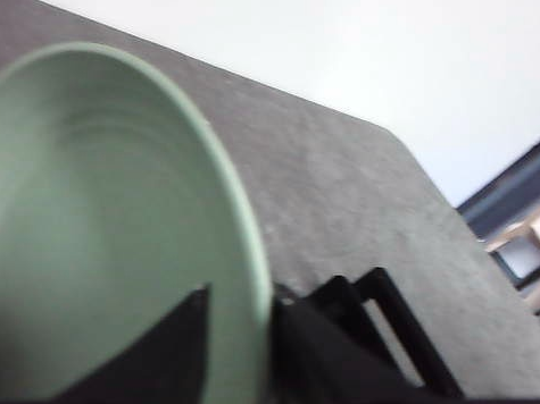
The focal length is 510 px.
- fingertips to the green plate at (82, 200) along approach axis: 78 mm.
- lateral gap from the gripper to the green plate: 63 mm left.
